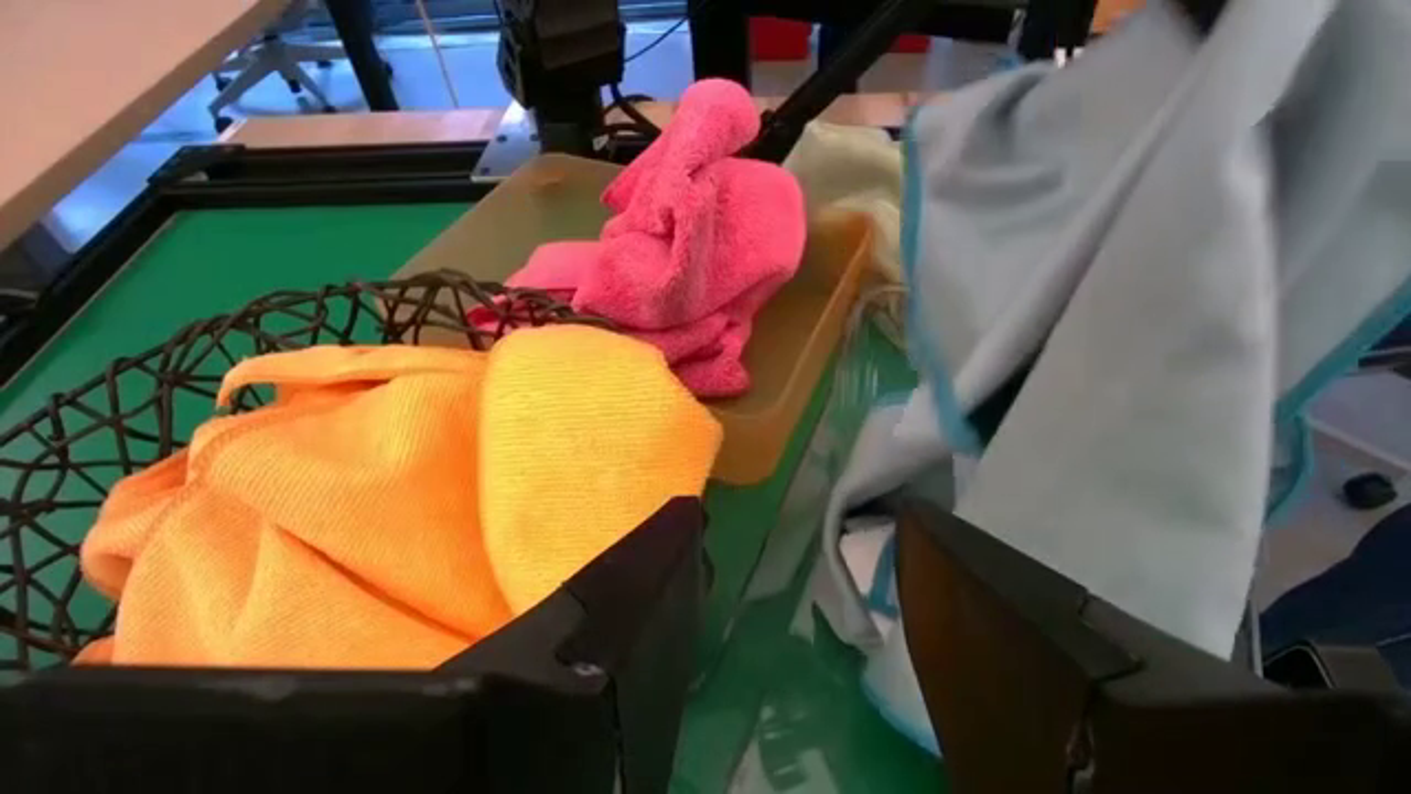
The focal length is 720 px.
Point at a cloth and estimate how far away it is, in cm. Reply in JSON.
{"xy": [369, 514], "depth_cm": 24.4}
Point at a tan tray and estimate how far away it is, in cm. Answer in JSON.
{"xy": [541, 208], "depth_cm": 52.0}
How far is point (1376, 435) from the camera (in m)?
1.27
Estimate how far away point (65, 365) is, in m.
0.49
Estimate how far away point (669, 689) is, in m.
0.08
